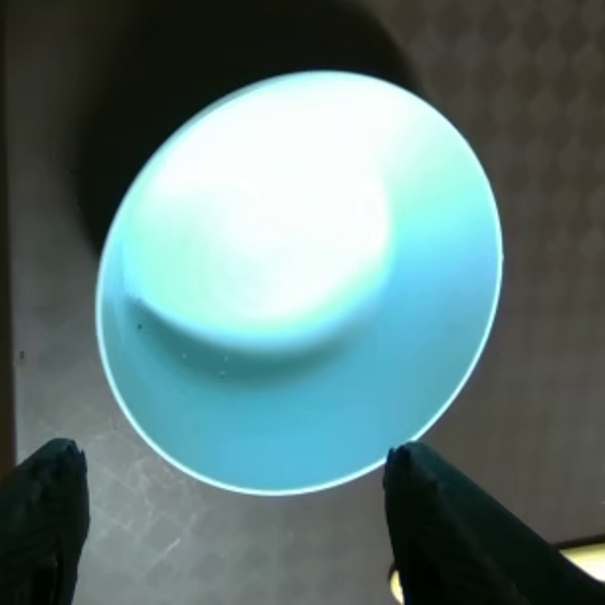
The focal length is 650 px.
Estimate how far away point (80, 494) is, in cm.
9.2
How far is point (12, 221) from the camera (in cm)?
19.2
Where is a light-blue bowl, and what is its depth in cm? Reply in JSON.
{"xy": [302, 268], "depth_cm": 22.3}
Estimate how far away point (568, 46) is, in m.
0.238
